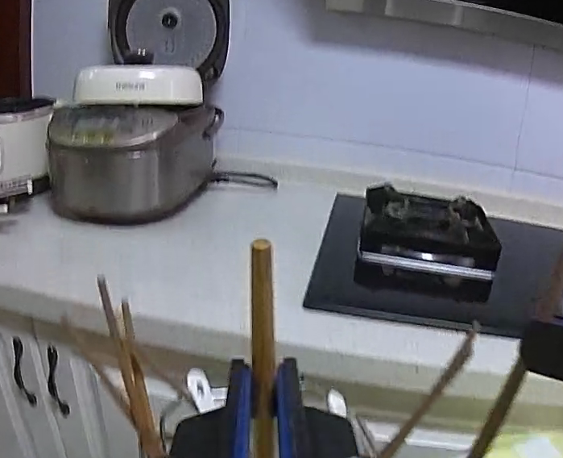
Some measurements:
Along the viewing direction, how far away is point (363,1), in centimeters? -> Its depth is about 84.0 cm.
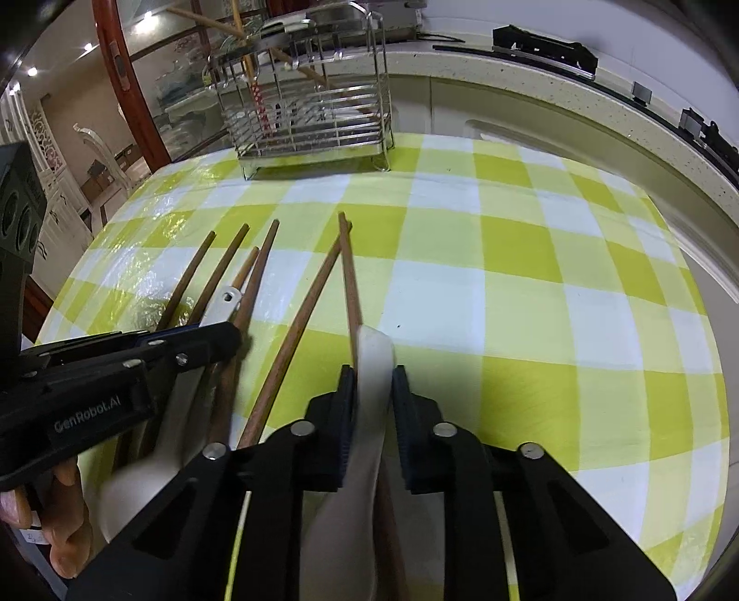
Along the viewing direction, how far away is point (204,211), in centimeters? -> Its depth is about 24.9 cm.
